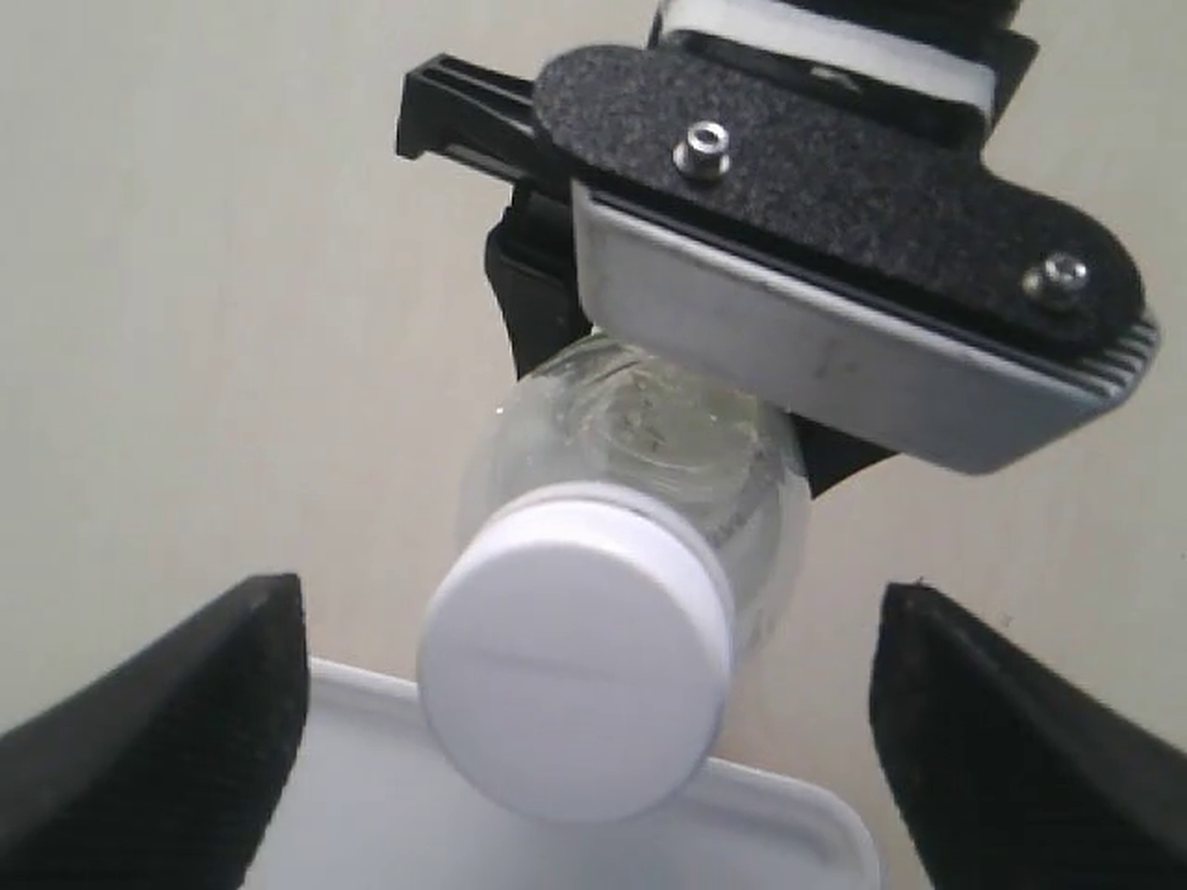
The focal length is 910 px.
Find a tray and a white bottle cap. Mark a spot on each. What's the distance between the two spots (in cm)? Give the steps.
Tray: at (377, 814), depth ~ 35.5 cm
White bottle cap: at (575, 666), depth ~ 11.5 cm
Gap across the image ~ 14.9 cm
Depth gap = 35.5 - 11.5 = 24.0 cm
Straight-line distance = sqrt(gap across the image**2 + depth gap**2) = sqrt(14.9**2 + 24.0**2) = 28.2 cm
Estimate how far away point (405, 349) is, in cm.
36.9
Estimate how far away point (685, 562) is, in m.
0.12
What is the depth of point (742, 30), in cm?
13.3
